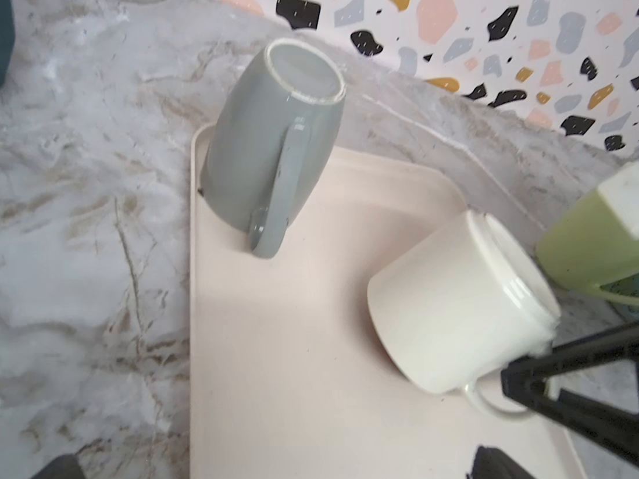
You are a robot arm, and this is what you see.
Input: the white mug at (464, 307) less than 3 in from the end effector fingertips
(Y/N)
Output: N
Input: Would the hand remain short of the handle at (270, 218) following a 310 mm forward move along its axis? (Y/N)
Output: N
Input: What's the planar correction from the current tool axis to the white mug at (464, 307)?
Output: right 3.9 in, down 1.3 in
